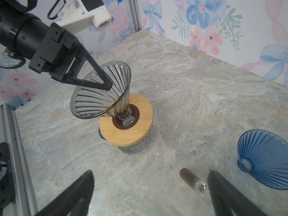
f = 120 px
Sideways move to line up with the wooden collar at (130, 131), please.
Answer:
left: 4.0 cm
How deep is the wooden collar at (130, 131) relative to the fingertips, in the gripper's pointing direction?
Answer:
13.8 cm
